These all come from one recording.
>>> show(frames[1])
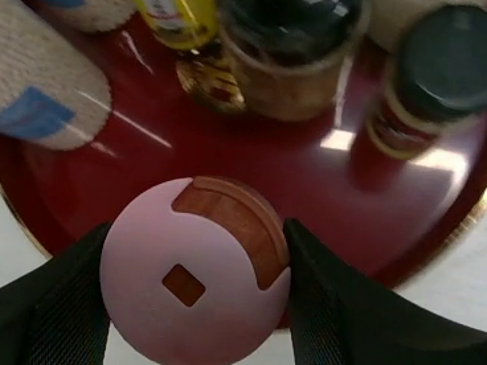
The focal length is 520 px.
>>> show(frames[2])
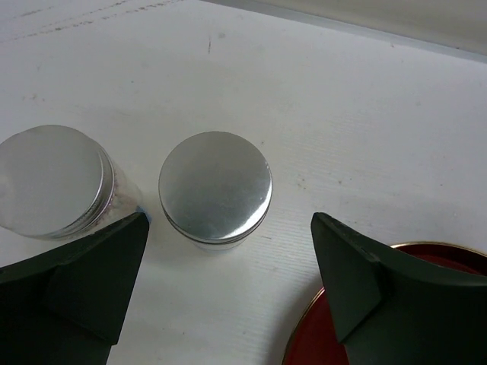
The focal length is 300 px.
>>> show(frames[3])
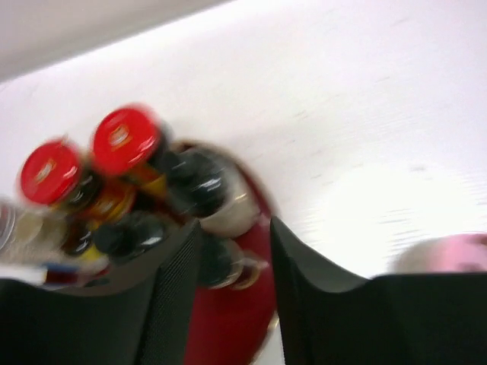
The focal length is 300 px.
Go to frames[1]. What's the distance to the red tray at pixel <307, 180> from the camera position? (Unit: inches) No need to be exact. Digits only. 11
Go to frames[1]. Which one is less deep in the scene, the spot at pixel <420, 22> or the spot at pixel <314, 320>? spot at pixel <314, 320>
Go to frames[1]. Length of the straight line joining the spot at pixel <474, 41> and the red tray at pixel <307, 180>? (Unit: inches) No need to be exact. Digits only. 5
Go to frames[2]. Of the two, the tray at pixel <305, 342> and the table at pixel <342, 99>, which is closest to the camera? tray
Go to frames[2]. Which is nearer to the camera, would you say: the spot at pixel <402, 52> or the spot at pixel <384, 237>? spot at pixel <384, 237>
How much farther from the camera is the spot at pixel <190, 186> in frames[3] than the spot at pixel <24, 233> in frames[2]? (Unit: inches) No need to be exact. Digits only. 4
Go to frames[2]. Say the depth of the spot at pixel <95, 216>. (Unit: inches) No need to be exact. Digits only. 6
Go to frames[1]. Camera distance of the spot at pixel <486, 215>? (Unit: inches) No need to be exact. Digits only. 11
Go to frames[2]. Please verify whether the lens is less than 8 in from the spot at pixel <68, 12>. No.
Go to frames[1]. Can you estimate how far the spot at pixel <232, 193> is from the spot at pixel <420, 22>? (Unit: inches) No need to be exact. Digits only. 4
